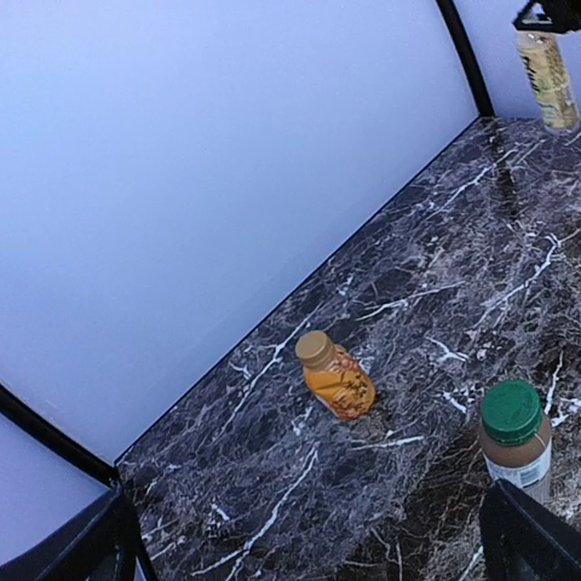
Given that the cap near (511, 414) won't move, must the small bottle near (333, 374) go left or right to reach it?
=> Right
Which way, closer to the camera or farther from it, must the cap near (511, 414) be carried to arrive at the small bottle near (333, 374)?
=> Farther
